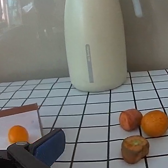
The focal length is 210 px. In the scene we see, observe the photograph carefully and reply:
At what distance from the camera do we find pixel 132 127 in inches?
11.62

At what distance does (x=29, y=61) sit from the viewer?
0.600 meters

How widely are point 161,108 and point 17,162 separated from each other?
309 millimetres

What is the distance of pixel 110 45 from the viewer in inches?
16.39

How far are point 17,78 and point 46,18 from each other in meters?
0.202

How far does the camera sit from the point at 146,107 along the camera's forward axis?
35.8cm

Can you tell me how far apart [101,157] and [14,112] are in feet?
0.507

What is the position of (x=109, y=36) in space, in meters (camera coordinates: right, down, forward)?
(0.049, -0.095, 0.411)

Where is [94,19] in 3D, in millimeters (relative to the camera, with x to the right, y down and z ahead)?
(18, -124, 396)

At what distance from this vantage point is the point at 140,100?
1.268ft

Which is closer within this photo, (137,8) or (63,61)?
(137,8)

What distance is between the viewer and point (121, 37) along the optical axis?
17.02 inches

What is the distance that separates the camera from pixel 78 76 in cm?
44.6

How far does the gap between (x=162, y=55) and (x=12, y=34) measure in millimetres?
432

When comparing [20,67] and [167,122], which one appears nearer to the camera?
[167,122]

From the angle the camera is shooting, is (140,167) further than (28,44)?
No

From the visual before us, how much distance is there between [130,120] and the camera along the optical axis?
294 millimetres

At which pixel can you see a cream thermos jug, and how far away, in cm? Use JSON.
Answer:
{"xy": [96, 32], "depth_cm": 40.3}
